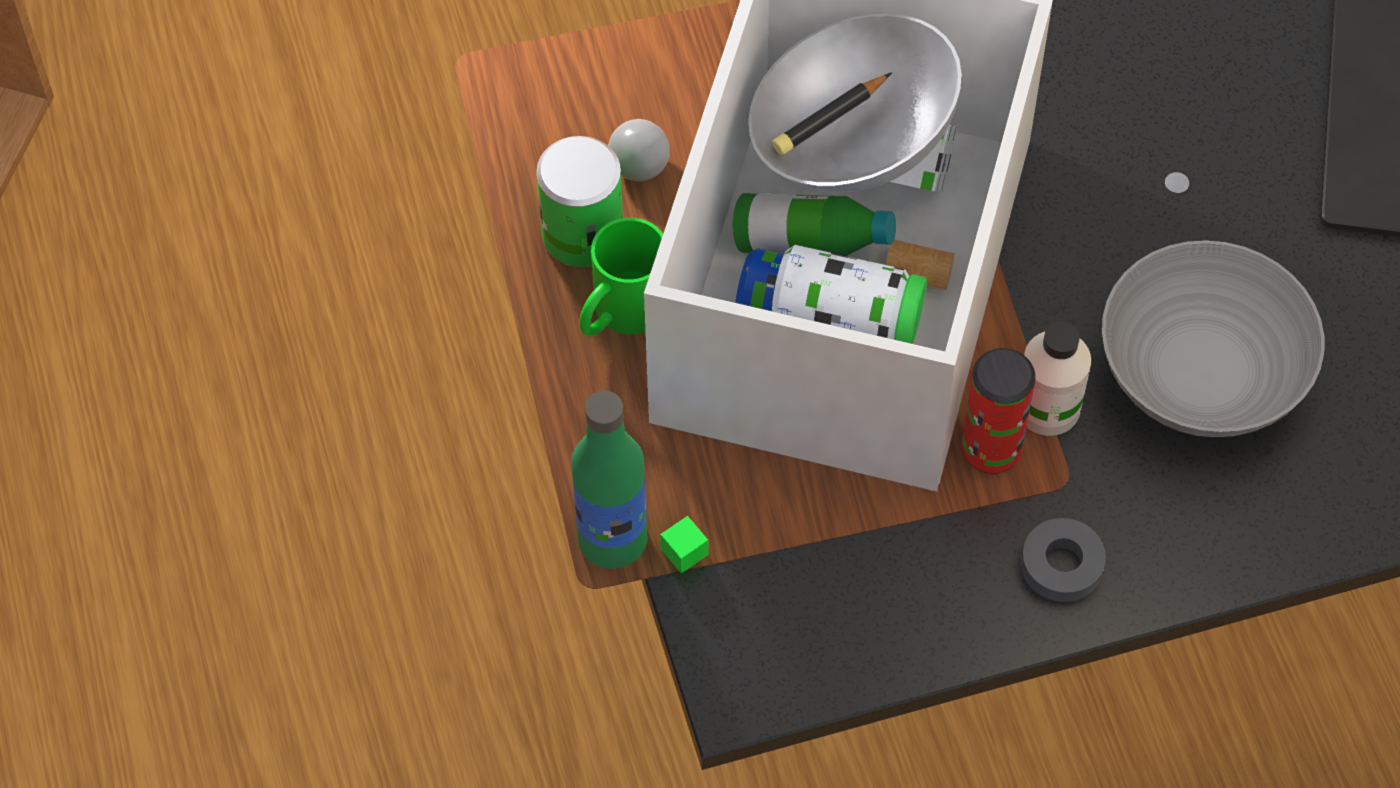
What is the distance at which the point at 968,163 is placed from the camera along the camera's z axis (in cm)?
277.5

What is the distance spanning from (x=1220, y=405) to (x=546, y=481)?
3.617 feet

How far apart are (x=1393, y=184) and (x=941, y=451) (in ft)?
1.751

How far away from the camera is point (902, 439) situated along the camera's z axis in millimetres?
2549

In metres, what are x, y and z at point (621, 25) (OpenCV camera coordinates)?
(-0.075, -0.350, 2.857)

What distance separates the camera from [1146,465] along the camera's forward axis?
2.625 meters

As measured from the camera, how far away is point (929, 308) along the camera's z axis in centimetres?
269.9

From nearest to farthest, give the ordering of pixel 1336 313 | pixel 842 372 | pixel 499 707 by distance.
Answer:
pixel 842 372, pixel 1336 313, pixel 499 707

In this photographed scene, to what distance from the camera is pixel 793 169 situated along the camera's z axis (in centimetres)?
260.9

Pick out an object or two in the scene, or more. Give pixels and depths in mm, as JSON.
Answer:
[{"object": "bowl", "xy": [873, 125], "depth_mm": 2636}, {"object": "mug", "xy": [620, 276], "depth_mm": 2716}]

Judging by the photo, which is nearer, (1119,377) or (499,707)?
(1119,377)

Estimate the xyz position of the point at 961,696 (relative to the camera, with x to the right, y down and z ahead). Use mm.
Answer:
(221, 256, 2543)

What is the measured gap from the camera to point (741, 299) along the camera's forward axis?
264.4 centimetres

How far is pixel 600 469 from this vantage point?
2439 millimetres

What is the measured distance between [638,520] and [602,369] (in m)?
0.200

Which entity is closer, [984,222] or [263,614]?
[984,222]

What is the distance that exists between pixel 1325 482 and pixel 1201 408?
4.92 inches

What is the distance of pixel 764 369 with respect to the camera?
250.9cm
